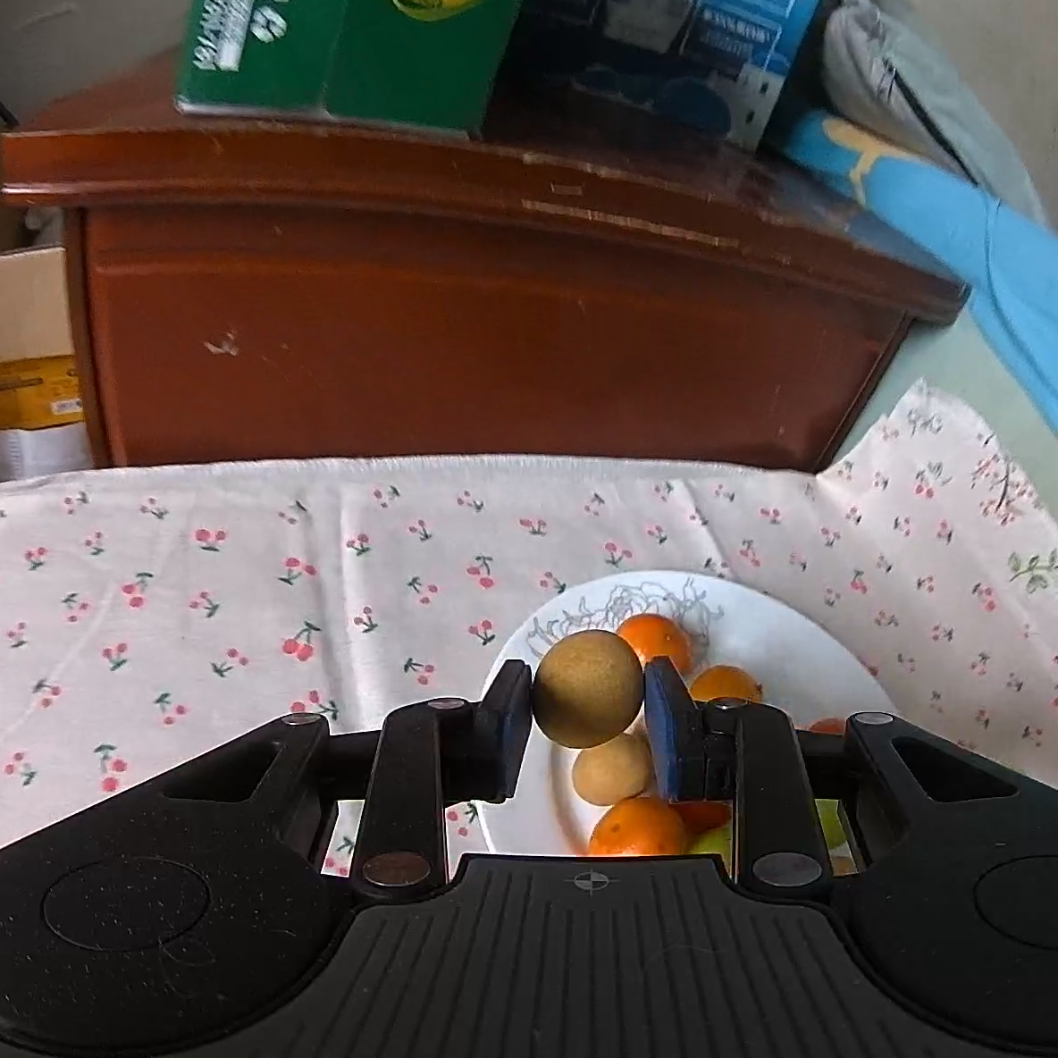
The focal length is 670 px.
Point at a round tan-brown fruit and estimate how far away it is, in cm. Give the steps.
Position in the image: (590, 676)
Edge pixels: (587, 631), (587, 747)
Size in pixels = 747 - 631 = 116 px
Physical size: about 2.7 cm
Distance = focal length * physical size / size in pixels = 670 * 2.7 / 116 = 15.6 cm
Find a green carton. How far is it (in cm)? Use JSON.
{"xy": [331, 7], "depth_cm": 15.7}
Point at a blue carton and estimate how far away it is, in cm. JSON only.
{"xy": [679, 7], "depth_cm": 37.6}
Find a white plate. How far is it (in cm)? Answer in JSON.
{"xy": [808, 676], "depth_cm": 29.9}
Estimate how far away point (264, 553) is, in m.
0.260
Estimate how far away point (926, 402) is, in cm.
36.9
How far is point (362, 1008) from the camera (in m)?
0.041
